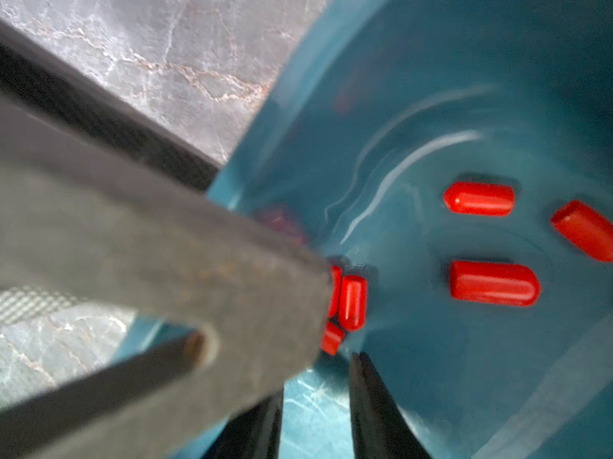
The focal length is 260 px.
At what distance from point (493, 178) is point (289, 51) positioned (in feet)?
0.29

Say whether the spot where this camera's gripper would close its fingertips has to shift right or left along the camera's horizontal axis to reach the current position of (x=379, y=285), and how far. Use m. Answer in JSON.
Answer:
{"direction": "right", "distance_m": 0.024}

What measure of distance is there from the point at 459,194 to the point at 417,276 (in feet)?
0.10

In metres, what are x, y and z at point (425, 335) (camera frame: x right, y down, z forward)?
(0.042, 0.035, 0.092)

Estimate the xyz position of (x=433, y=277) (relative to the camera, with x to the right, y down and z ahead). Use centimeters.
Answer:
(4.4, 1.6, 8.9)

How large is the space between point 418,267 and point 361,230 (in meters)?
0.02

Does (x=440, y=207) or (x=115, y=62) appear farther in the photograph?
(x=115, y=62)

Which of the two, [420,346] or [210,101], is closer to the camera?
[420,346]

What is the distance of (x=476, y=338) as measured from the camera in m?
0.09

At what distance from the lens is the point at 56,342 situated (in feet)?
0.56

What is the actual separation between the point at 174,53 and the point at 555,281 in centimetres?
17.2

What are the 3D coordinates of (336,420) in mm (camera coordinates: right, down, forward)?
(12, 72, 106)

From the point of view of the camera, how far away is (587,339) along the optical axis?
0.08 metres

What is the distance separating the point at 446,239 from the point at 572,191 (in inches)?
1.47

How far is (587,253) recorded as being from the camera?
7.5cm

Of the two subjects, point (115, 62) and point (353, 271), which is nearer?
point (353, 271)

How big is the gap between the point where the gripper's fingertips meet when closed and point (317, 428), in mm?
31

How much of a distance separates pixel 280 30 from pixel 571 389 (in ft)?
0.51

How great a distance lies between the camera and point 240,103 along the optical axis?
111 mm

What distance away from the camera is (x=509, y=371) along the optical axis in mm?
85

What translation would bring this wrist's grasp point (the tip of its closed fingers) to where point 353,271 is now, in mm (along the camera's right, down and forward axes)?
(15, -34, 2)

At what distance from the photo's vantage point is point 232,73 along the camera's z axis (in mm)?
112

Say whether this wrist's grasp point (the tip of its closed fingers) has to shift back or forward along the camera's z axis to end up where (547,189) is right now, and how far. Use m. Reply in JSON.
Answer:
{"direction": "back", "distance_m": 0.019}

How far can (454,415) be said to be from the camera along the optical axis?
9.1 centimetres

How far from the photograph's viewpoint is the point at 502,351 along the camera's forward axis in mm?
85
